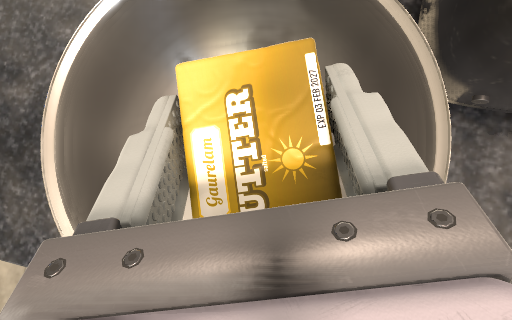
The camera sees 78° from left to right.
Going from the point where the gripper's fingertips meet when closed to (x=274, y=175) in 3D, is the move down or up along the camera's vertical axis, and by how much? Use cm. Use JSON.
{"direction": "down", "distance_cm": 3.2}

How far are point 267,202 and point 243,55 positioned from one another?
6.2cm

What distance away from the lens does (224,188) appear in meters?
0.13

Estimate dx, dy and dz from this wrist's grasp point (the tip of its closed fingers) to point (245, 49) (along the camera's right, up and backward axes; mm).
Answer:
(-9, 77, -144)

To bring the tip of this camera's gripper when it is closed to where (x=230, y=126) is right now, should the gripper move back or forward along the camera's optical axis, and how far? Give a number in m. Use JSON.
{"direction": "back", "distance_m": 0.019}

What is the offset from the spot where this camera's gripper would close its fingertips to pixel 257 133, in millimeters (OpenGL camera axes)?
(1, -14, 21)

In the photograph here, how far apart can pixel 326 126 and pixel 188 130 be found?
5.7cm

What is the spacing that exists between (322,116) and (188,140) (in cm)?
5.6

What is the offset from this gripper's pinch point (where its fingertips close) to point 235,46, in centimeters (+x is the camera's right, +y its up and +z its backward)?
(-1.8, 7.9, -14.2)

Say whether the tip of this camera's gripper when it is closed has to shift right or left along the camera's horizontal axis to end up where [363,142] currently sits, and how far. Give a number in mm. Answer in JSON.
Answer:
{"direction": "right", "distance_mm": 33}

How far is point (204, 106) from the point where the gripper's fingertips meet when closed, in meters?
0.03

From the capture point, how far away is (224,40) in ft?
0.94

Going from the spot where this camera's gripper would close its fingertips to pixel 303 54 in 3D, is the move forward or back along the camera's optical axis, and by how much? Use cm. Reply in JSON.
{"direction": "back", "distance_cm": 2.0}

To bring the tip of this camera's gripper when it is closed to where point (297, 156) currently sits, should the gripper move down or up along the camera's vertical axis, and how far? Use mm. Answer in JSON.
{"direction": "down", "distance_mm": 24}

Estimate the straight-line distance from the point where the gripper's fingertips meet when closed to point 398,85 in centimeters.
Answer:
12.4

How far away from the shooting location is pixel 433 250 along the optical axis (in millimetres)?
55

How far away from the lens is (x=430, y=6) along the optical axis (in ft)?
0.96

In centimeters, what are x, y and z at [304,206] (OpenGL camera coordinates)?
(1.0, -1.0, -6.8)

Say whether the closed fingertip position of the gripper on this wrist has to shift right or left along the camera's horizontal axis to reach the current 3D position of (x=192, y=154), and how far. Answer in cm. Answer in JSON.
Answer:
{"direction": "left", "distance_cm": 2.6}

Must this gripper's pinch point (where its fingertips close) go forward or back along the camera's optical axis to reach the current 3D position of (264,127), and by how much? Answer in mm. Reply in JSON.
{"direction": "back", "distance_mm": 21}
